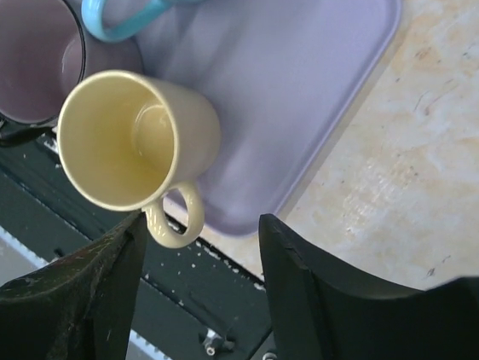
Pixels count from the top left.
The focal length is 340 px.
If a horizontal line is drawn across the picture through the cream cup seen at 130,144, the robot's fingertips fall below it.
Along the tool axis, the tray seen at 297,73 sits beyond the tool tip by 0.13 meters.
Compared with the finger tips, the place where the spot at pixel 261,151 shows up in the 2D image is higher.
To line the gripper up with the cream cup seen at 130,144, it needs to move 0.06 meters left.
